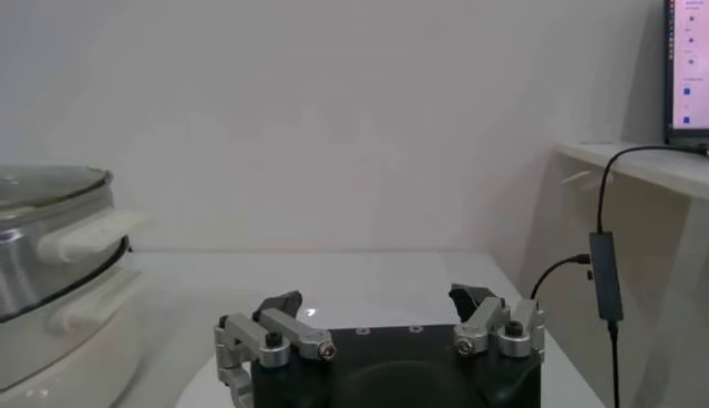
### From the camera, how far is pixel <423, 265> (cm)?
Roughly 69.2 centimetres from the viewpoint.

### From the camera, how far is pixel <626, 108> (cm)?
Roughly 66.3 centimetres from the viewpoint.

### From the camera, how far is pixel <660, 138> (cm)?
Roughly 67.9 centimetres from the viewpoint.

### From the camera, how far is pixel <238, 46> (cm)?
Roughly 62.8 centimetres from the viewpoint.

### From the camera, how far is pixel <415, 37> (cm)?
Roughly 62.3 centimetres from the viewpoint.

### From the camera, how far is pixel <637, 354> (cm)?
Roughly 63.4 centimetres from the viewpoint.

